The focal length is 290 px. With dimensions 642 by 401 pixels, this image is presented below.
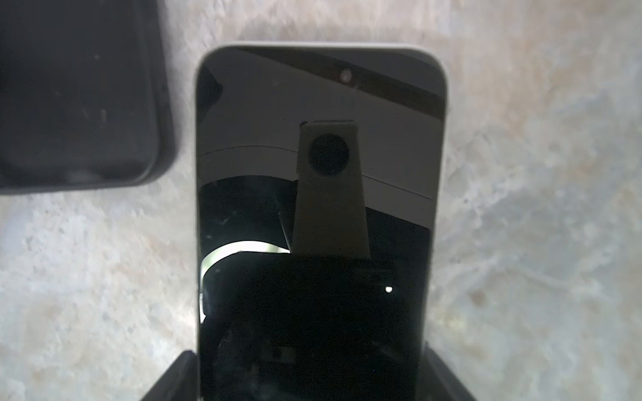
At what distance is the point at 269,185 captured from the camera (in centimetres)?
8.4

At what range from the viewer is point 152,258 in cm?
10.0

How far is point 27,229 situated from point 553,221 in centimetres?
18.1

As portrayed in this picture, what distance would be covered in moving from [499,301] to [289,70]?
0.093 metres

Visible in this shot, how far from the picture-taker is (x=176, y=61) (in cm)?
9.1

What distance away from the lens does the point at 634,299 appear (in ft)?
0.303

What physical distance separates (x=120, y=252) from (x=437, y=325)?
0.371 ft

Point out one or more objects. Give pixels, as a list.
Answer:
- phone (316, 211)

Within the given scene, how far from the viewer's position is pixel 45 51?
0.088 meters

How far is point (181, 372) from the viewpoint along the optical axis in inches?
3.09

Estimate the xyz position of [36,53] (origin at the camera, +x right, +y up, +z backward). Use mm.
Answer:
(-92, 45, -89)

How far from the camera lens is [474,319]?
0.096 m

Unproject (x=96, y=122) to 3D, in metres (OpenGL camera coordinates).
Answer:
(-0.074, 0.024, -0.091)

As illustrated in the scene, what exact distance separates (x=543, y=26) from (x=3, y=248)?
19.5 cm

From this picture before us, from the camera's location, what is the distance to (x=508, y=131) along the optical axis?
89mm
